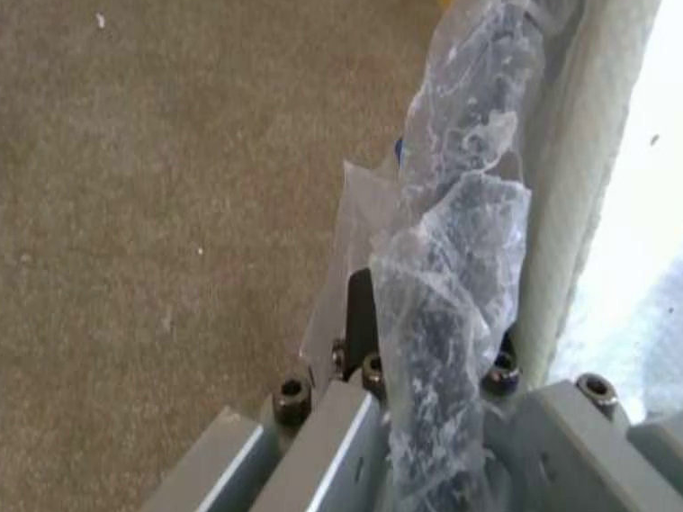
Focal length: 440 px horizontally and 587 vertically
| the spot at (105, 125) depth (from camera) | 17.3 in |
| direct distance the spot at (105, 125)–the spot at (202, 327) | 7.3 in |
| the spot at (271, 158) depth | 18.7 in |
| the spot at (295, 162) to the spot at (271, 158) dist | 1.0 in |
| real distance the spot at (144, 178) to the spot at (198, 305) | 4.4 in |
